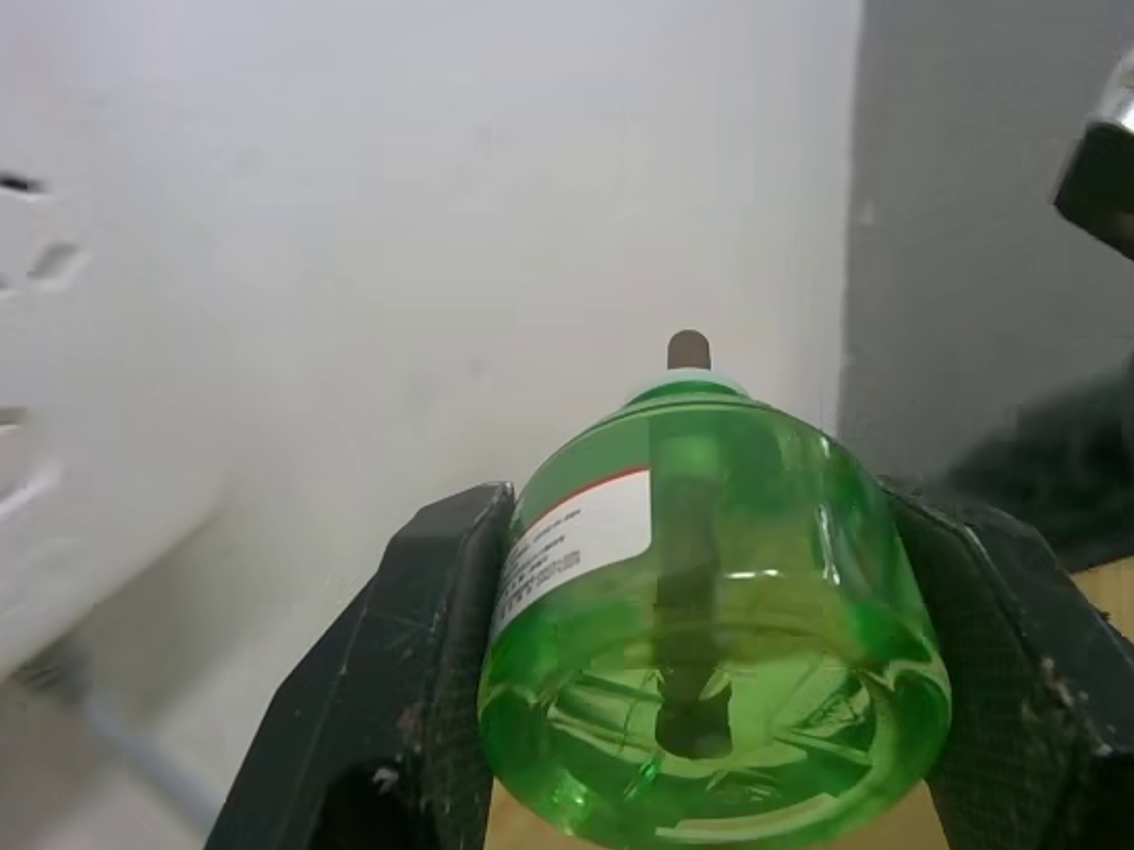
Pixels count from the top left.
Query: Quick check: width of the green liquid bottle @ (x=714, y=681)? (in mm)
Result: Approximately 47 mm
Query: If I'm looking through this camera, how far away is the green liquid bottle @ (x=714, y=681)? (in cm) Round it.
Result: Approximately 7 cm
